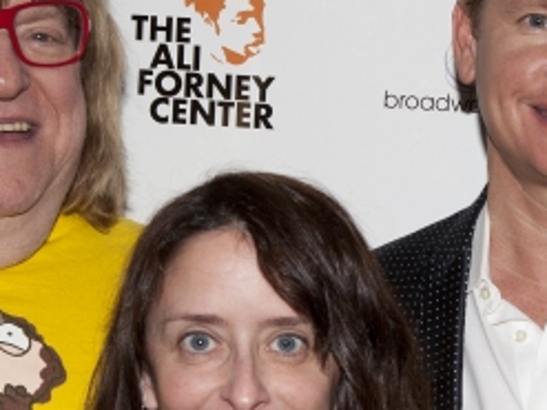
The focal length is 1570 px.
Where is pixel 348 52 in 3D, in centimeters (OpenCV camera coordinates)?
(15, -31, 323)

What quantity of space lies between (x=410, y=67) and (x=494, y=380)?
36.7 inches

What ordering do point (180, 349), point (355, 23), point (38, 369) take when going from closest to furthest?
point (180, 349), point (38, 369), point (355, 23)

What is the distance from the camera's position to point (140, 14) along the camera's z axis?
323cm

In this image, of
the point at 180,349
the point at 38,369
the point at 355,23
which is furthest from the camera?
the point at 355,23

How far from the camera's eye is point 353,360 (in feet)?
6.62

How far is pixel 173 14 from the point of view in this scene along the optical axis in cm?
324

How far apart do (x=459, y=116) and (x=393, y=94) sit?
15 cm

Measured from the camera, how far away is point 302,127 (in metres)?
3.23

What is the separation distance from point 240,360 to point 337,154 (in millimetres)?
1326

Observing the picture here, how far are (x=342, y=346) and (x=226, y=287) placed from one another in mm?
169

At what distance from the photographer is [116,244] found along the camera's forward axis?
104 inches

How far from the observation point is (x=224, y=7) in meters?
3.23

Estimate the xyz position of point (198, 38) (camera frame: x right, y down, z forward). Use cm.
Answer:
(-16, -34, 324)

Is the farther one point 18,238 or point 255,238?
point 18,238

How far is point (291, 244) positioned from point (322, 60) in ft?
4.22

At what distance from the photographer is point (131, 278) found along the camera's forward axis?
6.83ft

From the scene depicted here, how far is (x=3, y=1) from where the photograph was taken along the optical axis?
241 cm

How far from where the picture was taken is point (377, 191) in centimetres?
323

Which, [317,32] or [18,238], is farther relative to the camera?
[317,32]

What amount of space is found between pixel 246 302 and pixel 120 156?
81cm

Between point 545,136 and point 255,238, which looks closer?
point 255,238

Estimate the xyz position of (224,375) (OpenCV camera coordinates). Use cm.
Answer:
(-6, 21, 194)
